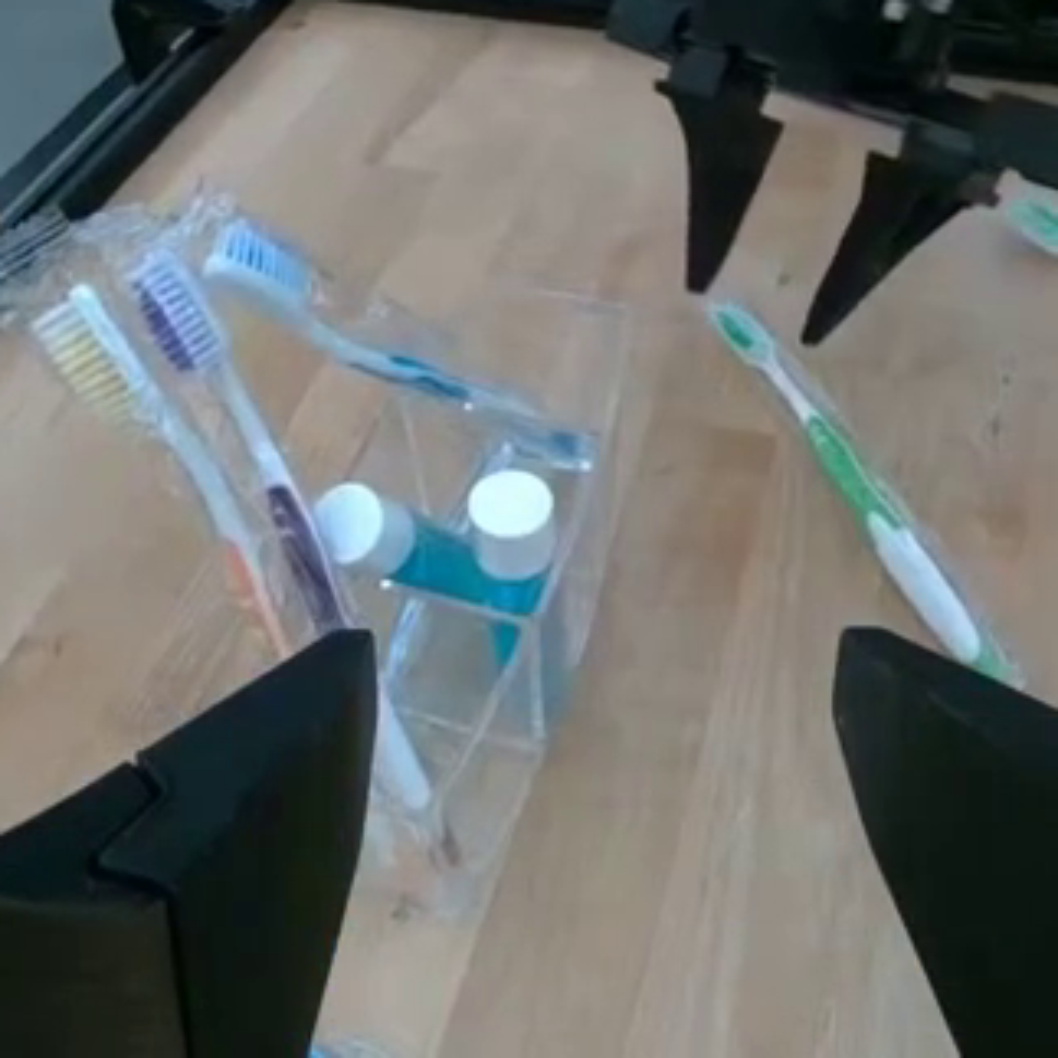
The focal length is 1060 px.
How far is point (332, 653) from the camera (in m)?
0.10
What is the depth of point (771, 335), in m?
0.44
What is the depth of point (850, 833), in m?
0.31
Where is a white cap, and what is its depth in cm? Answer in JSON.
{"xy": [512, 499], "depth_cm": 27.6}
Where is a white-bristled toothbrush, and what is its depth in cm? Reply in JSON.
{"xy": [882, 519], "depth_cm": 37.0}
